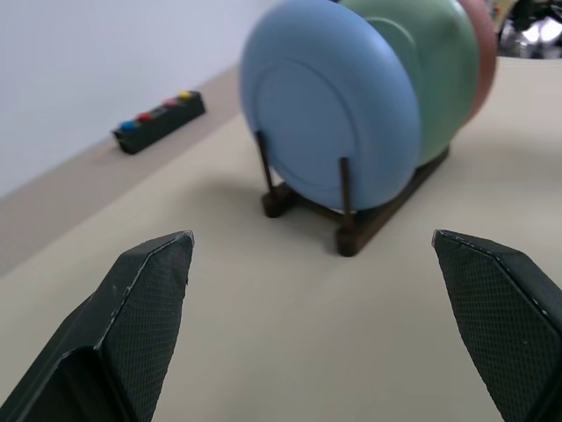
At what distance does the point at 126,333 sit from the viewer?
0.205 ft

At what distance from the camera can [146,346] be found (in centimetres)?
6.9

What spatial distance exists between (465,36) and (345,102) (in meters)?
0.128

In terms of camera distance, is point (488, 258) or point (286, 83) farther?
point (286, 83)

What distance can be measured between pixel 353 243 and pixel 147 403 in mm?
253

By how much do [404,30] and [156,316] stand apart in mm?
283

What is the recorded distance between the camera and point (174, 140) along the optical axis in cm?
58.6

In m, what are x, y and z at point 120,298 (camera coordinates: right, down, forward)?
(-0.029, 0.016, 0.063)

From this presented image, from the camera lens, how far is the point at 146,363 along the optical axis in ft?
0.223

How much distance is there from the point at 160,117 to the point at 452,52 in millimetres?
464

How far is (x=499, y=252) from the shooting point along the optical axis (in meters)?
0.076

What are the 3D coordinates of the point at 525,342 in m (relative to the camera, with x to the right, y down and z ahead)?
(0.047, 0.025, 0.064)

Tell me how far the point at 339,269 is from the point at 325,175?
83 millimetres

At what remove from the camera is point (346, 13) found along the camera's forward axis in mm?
225

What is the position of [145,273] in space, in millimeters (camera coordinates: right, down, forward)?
(-28, 13, 71)

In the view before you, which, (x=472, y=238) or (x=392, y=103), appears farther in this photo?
(x=392, y=103)

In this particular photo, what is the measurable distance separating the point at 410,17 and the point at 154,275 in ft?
0.953

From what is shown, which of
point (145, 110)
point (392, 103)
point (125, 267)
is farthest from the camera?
point (145, 110)

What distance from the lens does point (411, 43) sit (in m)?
0.267

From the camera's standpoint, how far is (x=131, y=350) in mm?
63

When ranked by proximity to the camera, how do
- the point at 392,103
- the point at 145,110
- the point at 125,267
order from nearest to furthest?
1. the point at 125,267
2. the point at 392,103
3. the point at 145,110

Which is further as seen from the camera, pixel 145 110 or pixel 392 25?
pixel 145 110

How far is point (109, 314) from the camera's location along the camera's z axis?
0.198ft
